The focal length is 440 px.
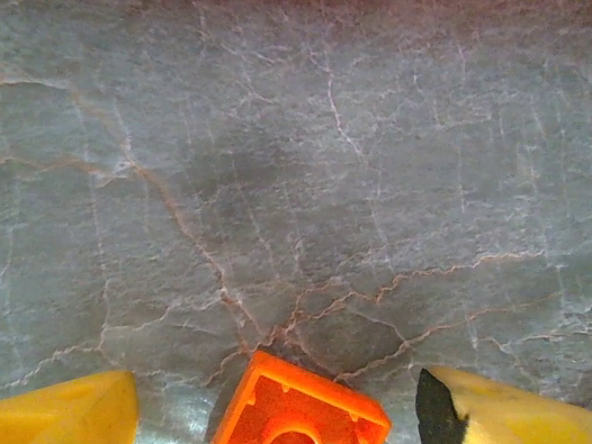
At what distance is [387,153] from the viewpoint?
0.103 m

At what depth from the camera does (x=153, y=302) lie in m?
0.099

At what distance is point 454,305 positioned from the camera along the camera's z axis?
0.108m

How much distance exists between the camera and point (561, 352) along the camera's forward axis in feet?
0.367

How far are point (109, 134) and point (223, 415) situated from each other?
0.230 feet

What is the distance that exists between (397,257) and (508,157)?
35 millimetres

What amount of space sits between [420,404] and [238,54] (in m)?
0.083

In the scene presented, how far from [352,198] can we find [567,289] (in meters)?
0.058

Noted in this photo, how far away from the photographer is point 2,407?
71 millimetres

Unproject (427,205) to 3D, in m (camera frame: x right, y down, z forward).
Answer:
(0.030, -0.004, 0.105)

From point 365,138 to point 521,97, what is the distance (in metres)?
0.038

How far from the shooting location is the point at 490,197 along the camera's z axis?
0.349 ft

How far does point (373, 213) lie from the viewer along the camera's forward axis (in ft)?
0.339

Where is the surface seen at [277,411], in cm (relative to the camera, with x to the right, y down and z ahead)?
(-0.4, 4.1, 9.4)

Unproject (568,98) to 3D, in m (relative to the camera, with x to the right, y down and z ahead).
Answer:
(0.063, -0.029, 0.106)

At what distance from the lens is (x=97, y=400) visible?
0.248 feet

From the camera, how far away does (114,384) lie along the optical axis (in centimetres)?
8.2

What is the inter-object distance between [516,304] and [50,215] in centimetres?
11.1
